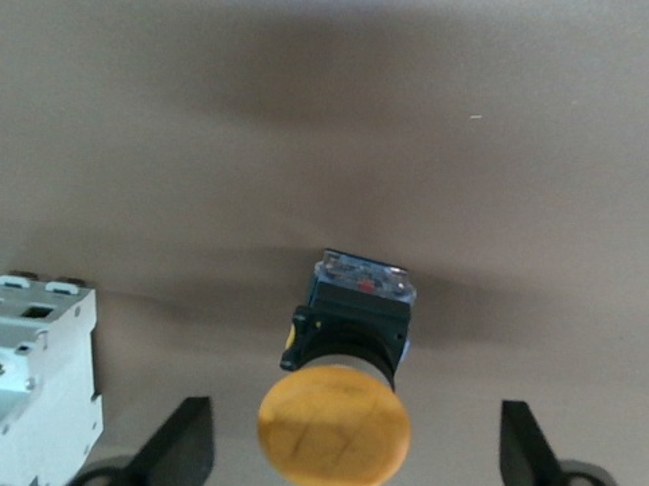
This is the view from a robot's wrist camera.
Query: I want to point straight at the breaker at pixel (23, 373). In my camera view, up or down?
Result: That's a move up.
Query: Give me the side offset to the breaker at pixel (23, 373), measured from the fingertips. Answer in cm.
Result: That's 10.4 centimetres left.
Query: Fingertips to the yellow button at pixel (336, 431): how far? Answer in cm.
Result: roughly 3.9 centimetres
